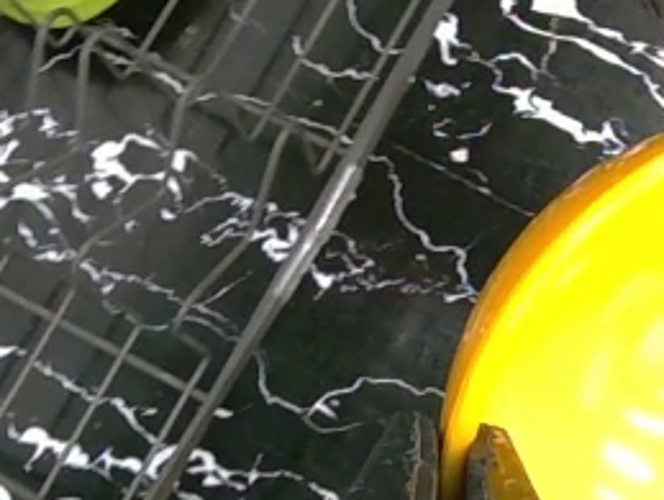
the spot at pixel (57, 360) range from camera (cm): 41.9
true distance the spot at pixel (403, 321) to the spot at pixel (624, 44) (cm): 15.1
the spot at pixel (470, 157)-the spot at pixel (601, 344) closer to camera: spot at pixel (601, 344)
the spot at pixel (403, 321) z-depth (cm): 40.1
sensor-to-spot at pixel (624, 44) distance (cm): 41.7
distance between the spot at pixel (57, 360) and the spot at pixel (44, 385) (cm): 1.1
